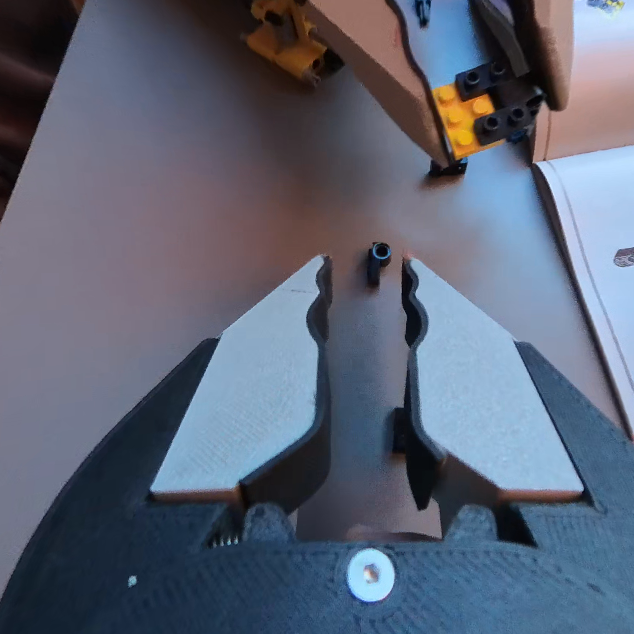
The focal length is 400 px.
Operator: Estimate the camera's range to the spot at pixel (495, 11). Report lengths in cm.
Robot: 18 cm, roughly.
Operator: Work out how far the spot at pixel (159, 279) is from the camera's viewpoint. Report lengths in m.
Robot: It's about 0.19 m away.
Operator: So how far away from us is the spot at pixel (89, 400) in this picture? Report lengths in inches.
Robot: The camera is 7 in from the spot at pixel (89, 400).
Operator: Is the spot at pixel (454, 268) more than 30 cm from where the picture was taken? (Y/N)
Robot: N
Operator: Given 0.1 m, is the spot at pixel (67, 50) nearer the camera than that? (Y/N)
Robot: N
